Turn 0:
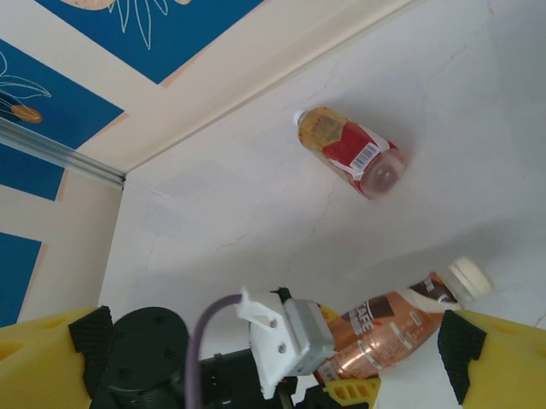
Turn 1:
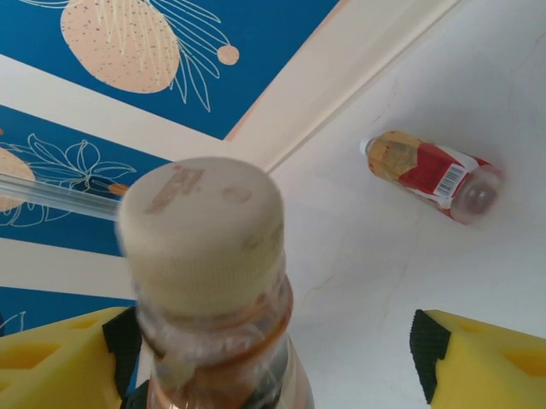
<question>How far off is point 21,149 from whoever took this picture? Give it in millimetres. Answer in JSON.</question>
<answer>{"value_mm": 701}</answer>
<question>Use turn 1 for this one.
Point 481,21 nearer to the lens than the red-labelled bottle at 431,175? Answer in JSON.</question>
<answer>{"value": false}</answer>
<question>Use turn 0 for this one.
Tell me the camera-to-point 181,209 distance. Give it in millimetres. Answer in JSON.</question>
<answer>{"value_mm": 690}</answer>
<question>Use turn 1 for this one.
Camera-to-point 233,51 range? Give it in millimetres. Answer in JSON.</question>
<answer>{"value_mm": 520}</answer>
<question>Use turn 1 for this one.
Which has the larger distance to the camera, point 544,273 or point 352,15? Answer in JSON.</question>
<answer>{"value": "point 352,15"}</answer>
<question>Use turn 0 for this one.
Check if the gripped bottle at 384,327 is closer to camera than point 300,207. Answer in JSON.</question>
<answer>{"value": true}</answer>
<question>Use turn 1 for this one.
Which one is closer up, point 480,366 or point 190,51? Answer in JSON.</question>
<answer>{"value": "point 480,366"}</answer>
